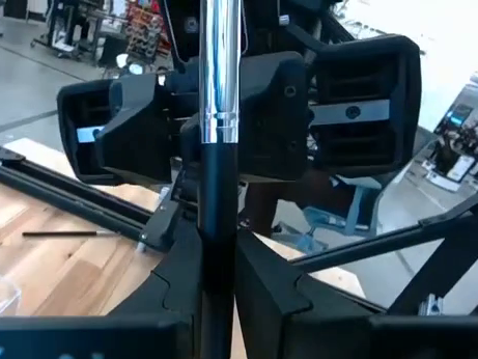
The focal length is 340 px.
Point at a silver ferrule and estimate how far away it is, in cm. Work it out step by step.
Pixel: (219, 55)
Endpoints: (200, 71), (238, 71)
Size in pixels = 238 - 200 = 38 px
True size ≈ 1.1 cm
Distance = focal length · true size / size in pixels = 340 · 1.1 / 38 = 9.8 cm
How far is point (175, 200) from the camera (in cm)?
51.7
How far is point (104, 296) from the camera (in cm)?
42.3
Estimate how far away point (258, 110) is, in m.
0.145
